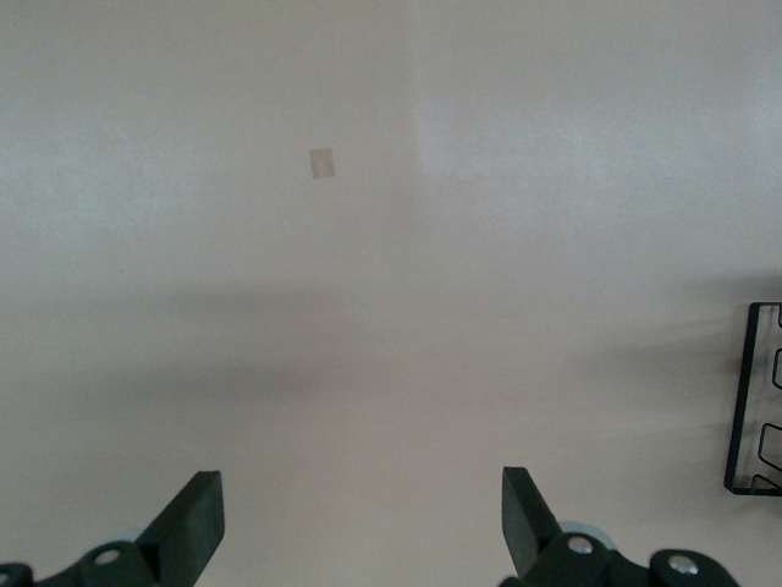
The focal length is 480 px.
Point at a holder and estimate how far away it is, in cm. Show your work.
Location: (759, 404)
Edge pixels: (752, 303), (752, 494)
Size in the image = 494 − 303 = 191 px
Physical size ≈ 22.6 cm
Distance from the camera = focal length × physical size ÷ size in the image = 480 × 22.6 ÷ 191 = 56.8 cm
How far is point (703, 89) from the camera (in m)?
0.486
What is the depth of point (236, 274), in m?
0.523
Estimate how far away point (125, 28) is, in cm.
48.2
